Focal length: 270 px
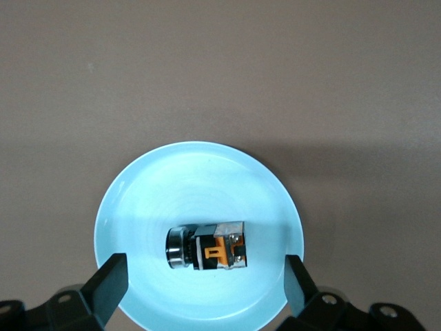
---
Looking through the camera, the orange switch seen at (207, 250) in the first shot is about 21.8 cm away.
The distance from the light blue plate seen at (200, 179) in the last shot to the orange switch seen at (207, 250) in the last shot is 6.3 cm.
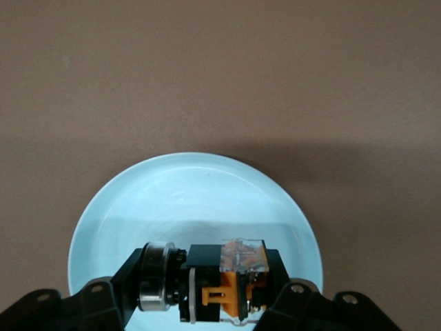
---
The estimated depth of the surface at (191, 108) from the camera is 20.0 cm.
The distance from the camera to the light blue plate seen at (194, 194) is 20.2 cm.
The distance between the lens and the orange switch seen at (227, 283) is 12.7 cm.
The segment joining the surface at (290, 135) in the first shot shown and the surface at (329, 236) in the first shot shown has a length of 9.9 cm.
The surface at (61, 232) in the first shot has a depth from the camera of 26.2 cm.
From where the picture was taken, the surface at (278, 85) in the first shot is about 23.4 cm away.
